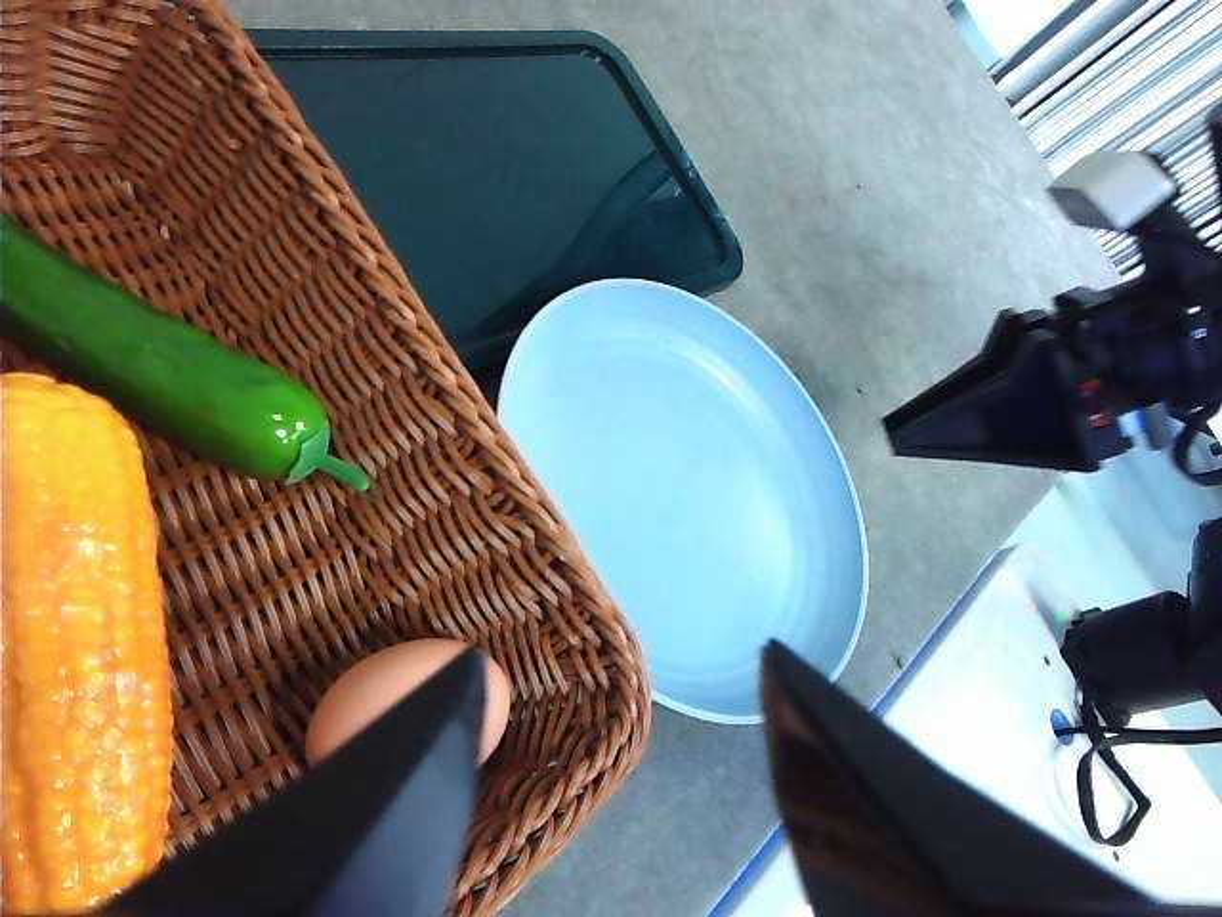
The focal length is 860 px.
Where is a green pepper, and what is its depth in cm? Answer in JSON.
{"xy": [214, 400], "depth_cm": 24.5}
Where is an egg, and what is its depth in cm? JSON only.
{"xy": [396, 669], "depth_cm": 24.3}
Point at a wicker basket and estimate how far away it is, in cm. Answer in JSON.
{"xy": [159, 157], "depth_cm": 28.9}
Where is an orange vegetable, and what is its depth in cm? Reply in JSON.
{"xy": [83, 639], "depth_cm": 19.2}
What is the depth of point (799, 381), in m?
0.49
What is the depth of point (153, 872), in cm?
7.2
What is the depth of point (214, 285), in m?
0.29
